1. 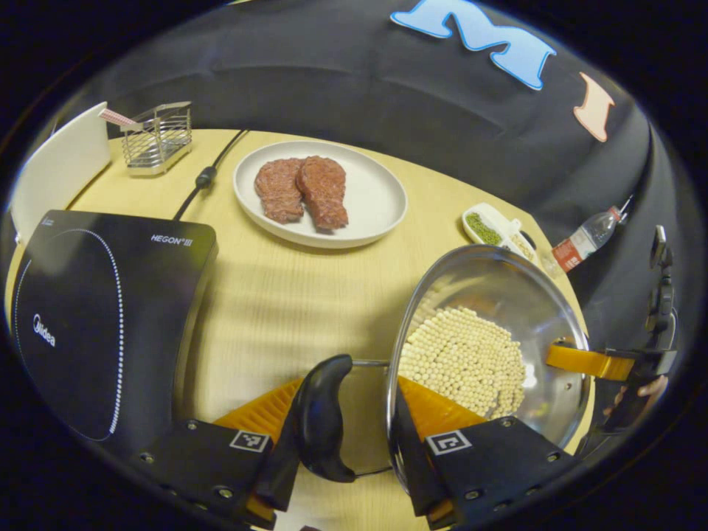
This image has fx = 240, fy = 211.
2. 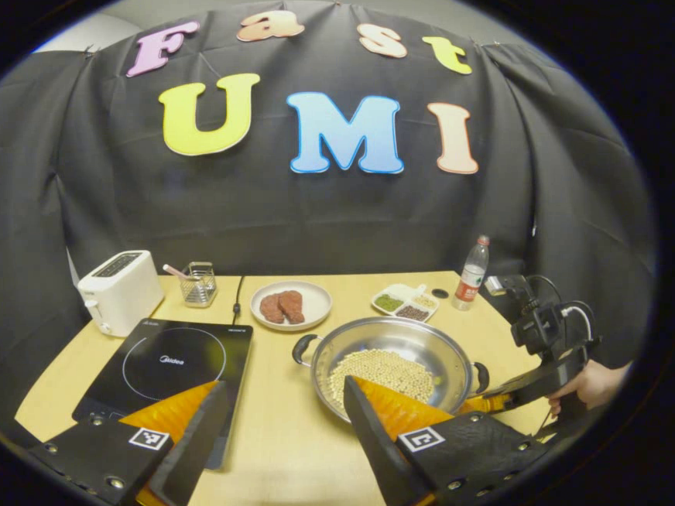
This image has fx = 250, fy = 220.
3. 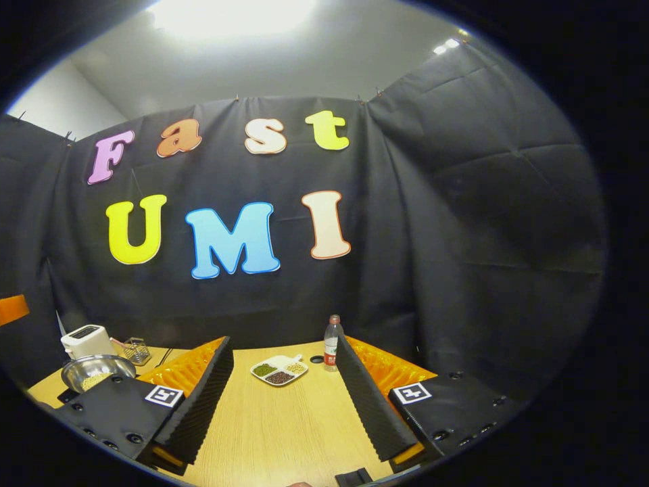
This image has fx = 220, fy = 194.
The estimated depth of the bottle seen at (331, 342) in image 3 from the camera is 590 millimeters.
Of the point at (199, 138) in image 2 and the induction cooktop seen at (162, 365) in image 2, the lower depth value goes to the induction cooktop seen at (162, 365) in image 2.
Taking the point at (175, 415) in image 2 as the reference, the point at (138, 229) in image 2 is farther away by 611 millimeters.
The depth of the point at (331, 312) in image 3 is 877 millimeters.
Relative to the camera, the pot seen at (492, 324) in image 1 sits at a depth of 237 millimeters.
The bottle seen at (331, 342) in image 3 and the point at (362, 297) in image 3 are 356 millimeters apart.
